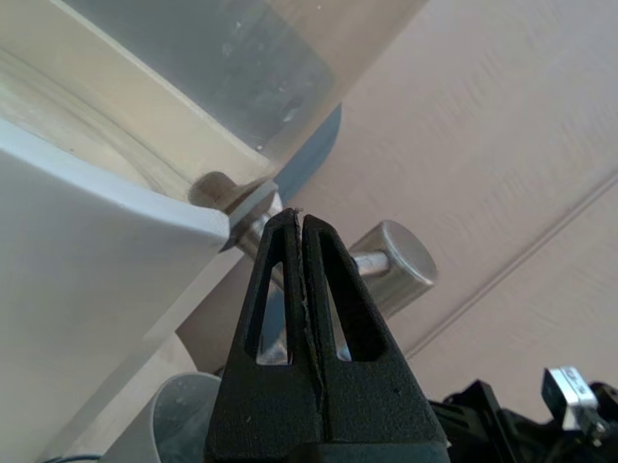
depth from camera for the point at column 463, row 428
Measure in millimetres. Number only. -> 355
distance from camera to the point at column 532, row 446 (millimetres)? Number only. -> 355
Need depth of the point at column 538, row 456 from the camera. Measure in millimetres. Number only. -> 353
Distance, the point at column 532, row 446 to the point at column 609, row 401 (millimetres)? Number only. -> 61
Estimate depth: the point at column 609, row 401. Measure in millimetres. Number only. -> 347
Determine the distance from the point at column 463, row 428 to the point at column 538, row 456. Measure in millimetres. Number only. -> 55
